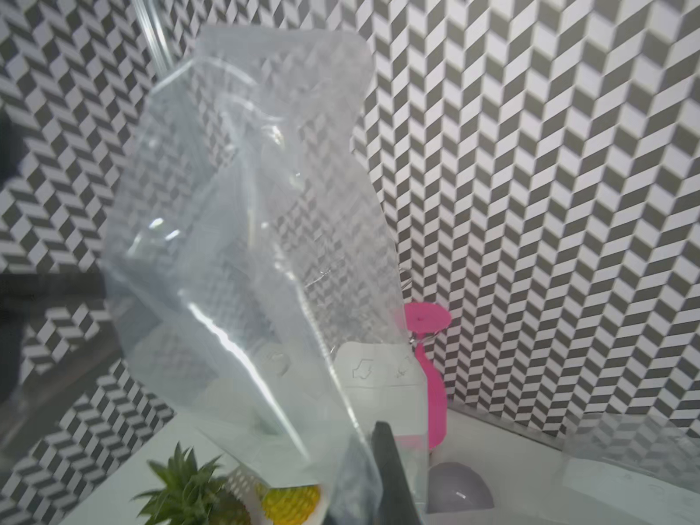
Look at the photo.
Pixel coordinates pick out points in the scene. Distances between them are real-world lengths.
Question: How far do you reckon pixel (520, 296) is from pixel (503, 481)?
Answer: About 28.2 cm

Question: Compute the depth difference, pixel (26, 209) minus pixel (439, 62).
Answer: About 9.2 cm

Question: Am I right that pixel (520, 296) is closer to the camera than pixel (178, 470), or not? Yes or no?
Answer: No

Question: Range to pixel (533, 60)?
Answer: About 32.6 cm

